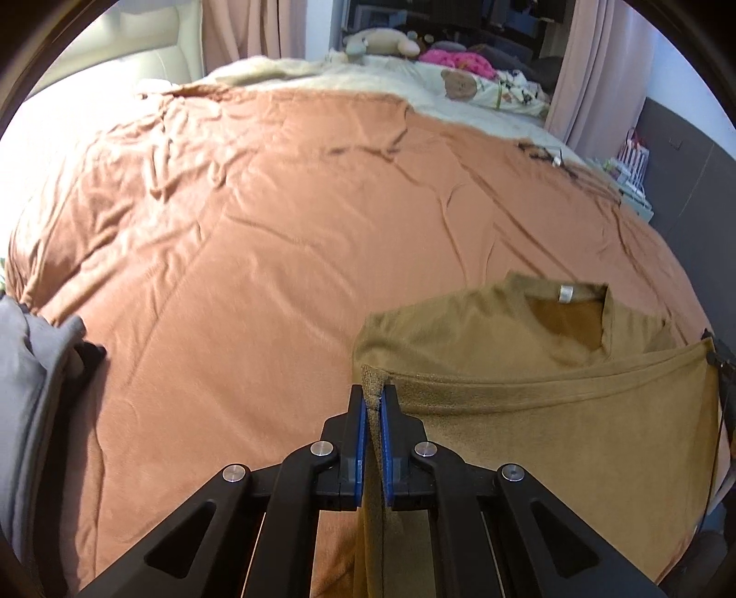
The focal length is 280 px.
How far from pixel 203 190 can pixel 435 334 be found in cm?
39.0

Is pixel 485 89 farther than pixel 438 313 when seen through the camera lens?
Yes

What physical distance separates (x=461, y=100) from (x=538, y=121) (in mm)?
481

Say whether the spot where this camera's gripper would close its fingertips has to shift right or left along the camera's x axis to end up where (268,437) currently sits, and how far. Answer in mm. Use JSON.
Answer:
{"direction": "left", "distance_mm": 68}

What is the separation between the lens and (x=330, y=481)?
64 millimetres

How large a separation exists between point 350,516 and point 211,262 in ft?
0.897

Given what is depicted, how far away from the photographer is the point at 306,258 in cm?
28.2

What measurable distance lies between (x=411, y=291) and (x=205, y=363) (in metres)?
0.197

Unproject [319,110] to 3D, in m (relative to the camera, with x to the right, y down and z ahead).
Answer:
(-0.121, -0.511, 0.549)

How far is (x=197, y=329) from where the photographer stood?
0.708 ft

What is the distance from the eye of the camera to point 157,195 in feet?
1.056

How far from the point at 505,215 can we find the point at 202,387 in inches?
17.60

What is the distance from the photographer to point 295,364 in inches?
8.22

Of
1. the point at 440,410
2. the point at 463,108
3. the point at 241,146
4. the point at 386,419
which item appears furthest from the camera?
the point at 463,108

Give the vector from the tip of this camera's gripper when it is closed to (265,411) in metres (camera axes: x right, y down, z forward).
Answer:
(-0.073, 0.030, 0.052)

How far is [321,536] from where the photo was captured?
0.135m

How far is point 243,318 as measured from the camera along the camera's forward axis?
229mm

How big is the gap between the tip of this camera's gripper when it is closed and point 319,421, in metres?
0.072

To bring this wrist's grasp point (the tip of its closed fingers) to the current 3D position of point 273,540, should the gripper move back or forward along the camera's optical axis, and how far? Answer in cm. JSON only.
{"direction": "back", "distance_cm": 8.9}

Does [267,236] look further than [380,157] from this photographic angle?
No

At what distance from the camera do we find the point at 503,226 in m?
0.366

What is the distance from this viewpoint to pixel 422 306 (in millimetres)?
241

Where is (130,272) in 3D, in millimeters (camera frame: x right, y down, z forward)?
(-286, -57, 247)

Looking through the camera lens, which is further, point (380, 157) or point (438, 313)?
point (380, 157)

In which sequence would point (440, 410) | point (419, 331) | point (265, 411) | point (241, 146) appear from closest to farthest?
1. point (440, 410)
2. point (265, 411)
3. point (419, 331)
4. point (241, 146)

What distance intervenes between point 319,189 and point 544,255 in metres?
0.333

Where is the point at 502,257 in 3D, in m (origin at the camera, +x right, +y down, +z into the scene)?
(0.170, -0.079, 0.326)
